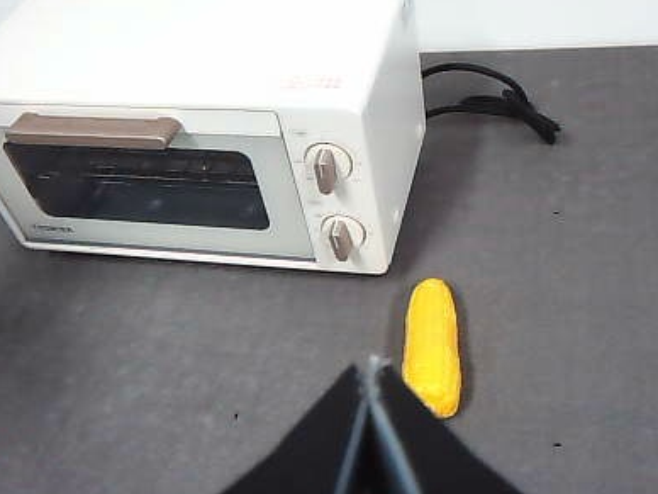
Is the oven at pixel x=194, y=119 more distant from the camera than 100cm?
Nope.
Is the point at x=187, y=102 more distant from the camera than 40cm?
Yep.
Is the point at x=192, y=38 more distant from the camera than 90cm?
Nope.
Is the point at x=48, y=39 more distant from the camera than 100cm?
Nope.
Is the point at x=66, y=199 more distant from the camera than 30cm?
Yep.
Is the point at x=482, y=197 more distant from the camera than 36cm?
Yep.
